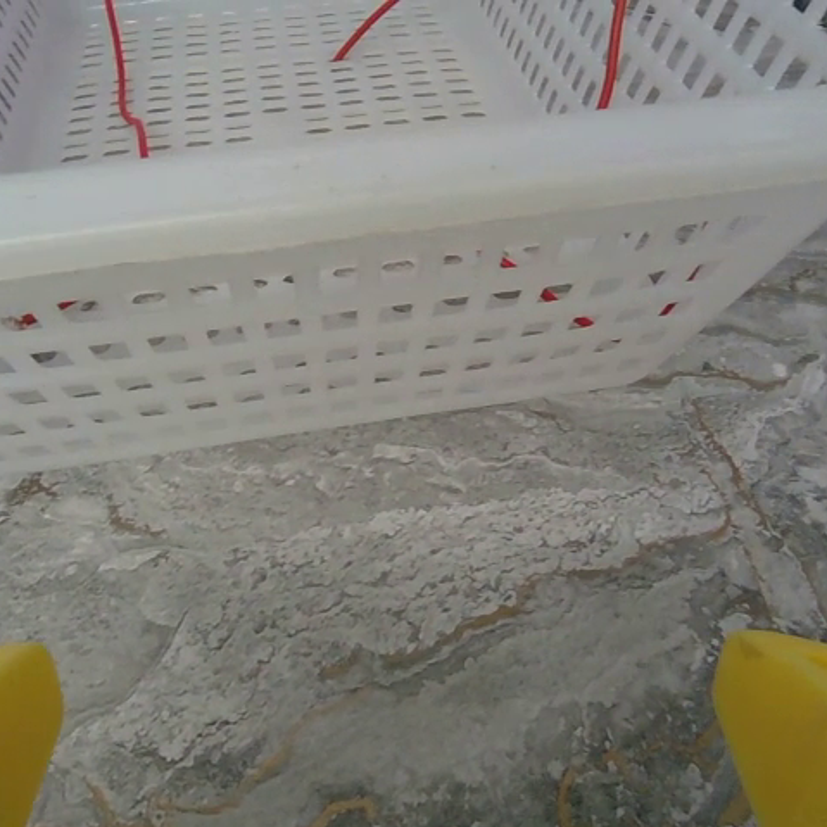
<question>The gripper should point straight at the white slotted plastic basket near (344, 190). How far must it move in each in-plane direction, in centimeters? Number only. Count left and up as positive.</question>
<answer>0.5, 6.2</answer>
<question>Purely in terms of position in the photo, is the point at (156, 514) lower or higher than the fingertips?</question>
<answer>higher</answer>
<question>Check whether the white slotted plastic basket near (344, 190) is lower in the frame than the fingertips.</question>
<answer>no</answer>
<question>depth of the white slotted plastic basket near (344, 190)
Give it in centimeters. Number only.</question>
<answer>8.1</answer>
